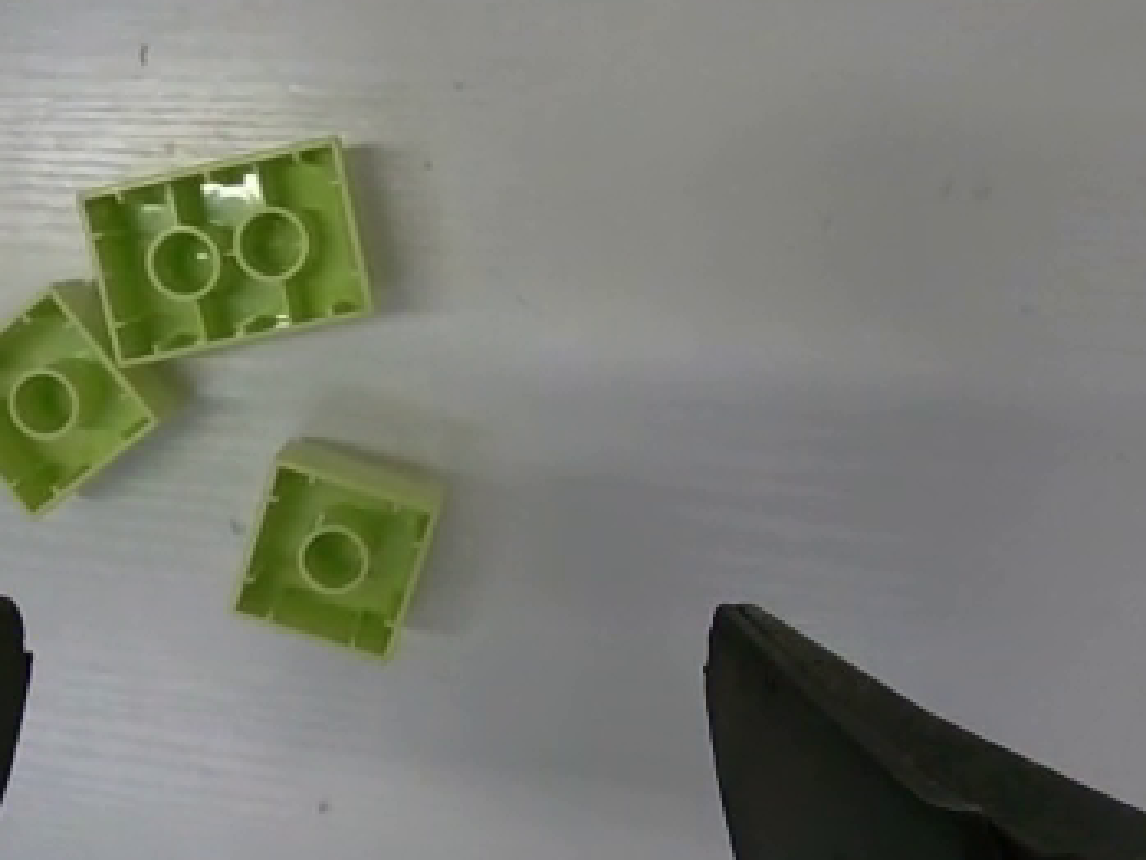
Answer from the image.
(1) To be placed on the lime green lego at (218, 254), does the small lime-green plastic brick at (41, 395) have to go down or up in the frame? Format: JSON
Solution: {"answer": "up"}
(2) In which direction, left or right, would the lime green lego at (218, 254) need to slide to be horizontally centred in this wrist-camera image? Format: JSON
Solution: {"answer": "right"}
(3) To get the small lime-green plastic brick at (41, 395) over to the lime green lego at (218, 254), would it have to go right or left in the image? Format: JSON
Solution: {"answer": "right"}
